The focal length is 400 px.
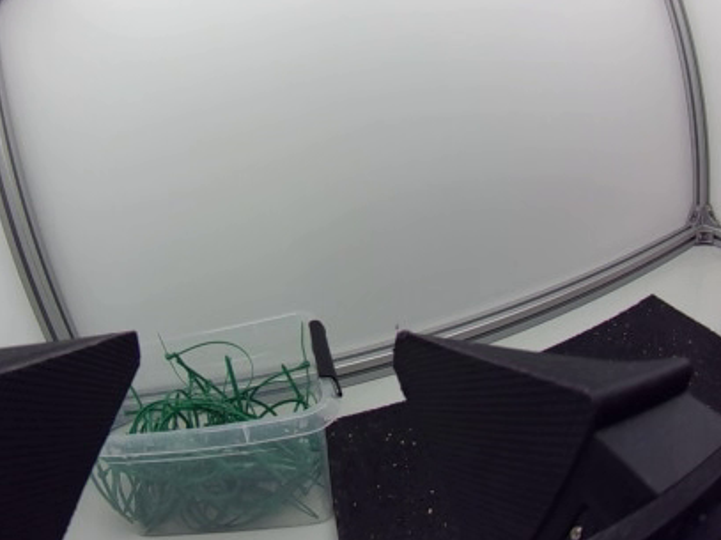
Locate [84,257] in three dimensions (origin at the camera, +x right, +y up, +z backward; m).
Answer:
(-0.401, 0.012, -0.489)

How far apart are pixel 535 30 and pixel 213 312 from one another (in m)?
0.69

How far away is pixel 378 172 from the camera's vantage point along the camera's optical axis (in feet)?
1.80

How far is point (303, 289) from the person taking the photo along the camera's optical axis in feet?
1.89

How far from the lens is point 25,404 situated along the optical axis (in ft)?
0.17

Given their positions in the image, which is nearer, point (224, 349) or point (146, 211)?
point (224, 349)

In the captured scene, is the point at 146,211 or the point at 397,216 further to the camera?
the point at 397,216

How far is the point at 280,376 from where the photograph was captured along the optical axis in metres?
0.44

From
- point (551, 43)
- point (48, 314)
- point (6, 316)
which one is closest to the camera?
point (6, 316)

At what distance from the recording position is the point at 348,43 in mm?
484

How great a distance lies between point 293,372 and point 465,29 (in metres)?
0.53

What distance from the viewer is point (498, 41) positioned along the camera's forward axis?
52.7cm

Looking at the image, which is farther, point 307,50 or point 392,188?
point 392,188

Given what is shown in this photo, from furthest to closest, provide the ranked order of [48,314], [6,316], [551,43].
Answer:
[551,43] → [48,314] → [6,316]

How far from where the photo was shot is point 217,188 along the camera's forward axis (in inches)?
19.94

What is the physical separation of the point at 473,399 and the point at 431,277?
537mm

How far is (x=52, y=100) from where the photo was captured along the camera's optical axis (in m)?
0.41

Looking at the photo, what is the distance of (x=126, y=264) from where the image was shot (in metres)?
0.51

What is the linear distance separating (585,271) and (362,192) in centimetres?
46.4

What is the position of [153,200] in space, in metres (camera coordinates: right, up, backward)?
(-0.281, 0.094, -0.491)

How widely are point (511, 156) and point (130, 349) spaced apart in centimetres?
61.0

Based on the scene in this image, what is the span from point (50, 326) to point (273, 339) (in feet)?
1.17

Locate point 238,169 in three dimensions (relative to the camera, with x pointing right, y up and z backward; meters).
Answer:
(-0.161, 0.135, -0.505)
